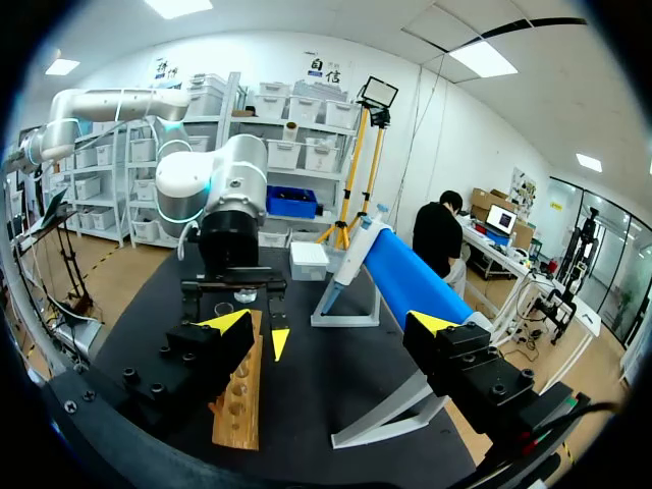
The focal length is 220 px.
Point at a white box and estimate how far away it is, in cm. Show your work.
Pixel: (308, 260)
Endpoints: (289, 260), (329, 260)
Apparent span = 329 - 289 = 40 px
Actual span ≈ 11.6 cm
Depth = focal length * actual span / apparent span = 220 * 11.6 / 40 = 63.8 cm
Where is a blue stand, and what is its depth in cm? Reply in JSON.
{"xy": [408, 278], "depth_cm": 23.3}
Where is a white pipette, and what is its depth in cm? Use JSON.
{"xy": [351, 254], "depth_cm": 33.7}
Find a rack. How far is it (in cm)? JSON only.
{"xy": [239, 400], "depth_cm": 19.3}
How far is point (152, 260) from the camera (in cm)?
163.4
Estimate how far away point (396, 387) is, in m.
0.322
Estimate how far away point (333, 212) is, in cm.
234.1
